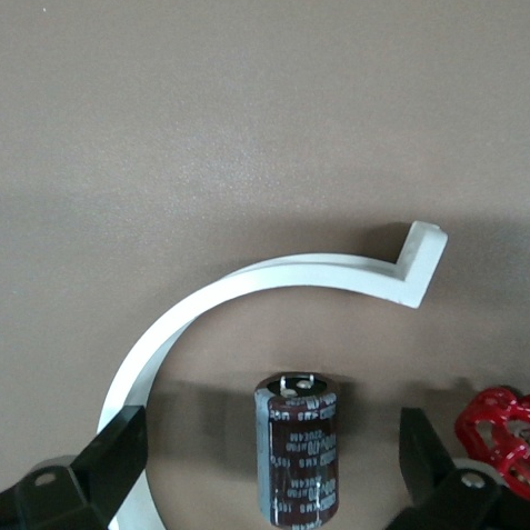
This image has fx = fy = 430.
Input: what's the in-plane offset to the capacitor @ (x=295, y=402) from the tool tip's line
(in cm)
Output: The move is 0.9cm to the right and 1.9cm up.
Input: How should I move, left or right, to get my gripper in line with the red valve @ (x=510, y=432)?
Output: I'm going with right.
